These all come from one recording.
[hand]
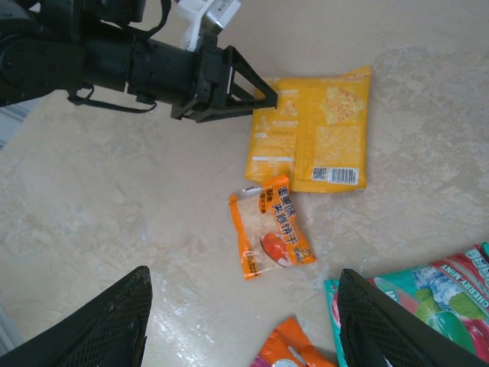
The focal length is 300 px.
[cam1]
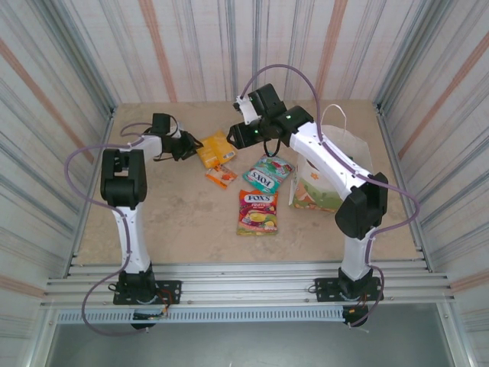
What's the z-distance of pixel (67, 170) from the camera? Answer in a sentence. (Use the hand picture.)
Pixel (67, 170) sits about 45.7 centimetres away.

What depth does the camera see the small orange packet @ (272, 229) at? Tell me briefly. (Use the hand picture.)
Estimated at 32.2 centimetres.

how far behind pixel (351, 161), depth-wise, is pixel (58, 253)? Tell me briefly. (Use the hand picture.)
Approximately 10.5 centimetres.

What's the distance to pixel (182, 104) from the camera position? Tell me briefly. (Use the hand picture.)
Approximately 29.5 centimetres.

